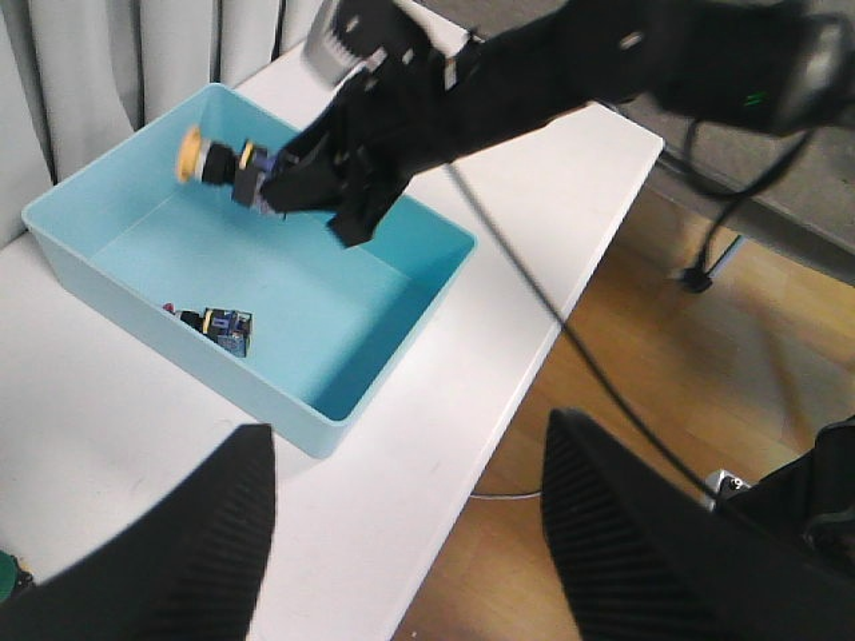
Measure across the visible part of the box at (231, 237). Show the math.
Real size ≈ 31.6 cm
Opposite edges: (107, 154), (401, 352)
Size in pixels = sqrt((401 - 107)^2 + (352 - 154)^2) = 354 px
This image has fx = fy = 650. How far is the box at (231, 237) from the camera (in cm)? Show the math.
Distance from the camera = focal length * real size / size in pixels = 650 * 31.6 / 354 = 58.0 cm
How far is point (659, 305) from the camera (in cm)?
187.6
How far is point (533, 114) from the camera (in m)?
0.335
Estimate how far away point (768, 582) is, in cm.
7.1
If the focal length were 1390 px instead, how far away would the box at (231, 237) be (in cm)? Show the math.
Distance from the camera = focal length * real size / size in pixels = 1390 * 31.6 / 354 = 124.1 cm
